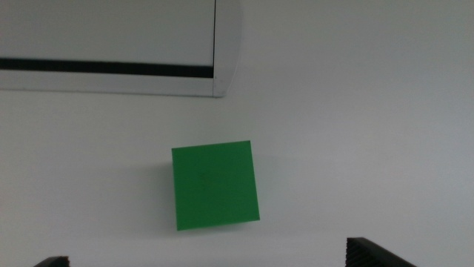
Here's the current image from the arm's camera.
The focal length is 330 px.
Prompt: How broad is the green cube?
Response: My estimate is 5.0 centimeters.

